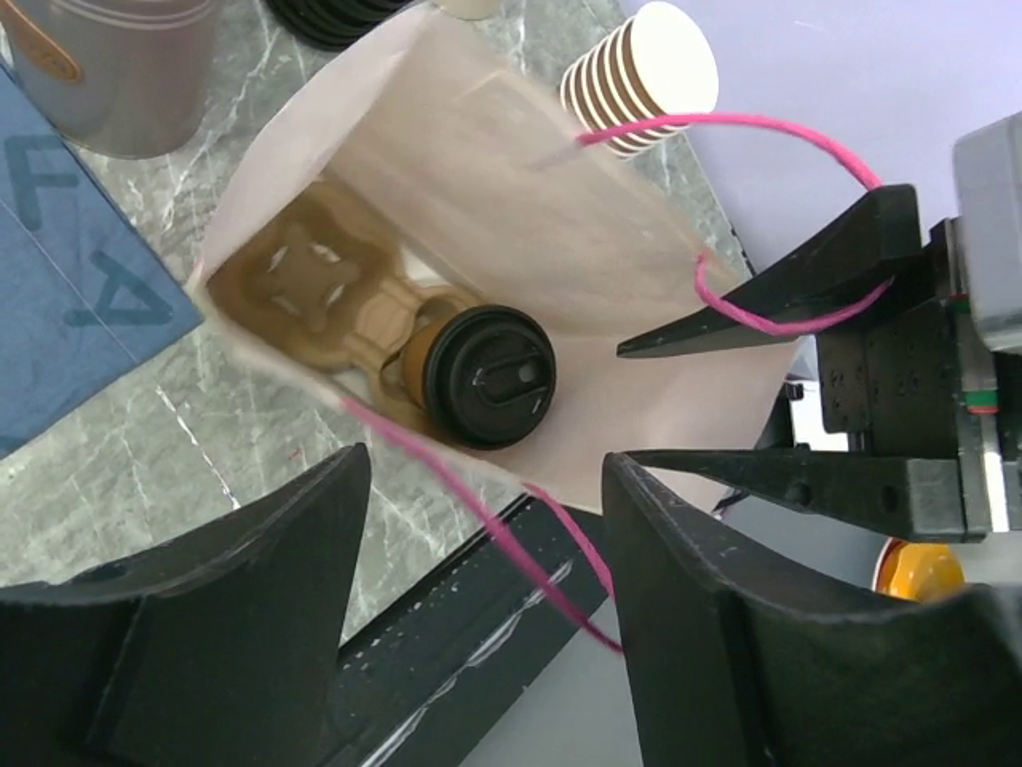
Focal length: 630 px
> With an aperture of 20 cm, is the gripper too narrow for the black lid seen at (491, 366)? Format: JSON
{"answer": false}
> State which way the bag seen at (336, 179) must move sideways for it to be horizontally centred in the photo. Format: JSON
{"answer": "right"}
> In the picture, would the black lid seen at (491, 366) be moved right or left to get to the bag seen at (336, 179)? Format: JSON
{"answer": "left"}
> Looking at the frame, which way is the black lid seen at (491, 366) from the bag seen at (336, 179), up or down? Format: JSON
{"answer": "down"}
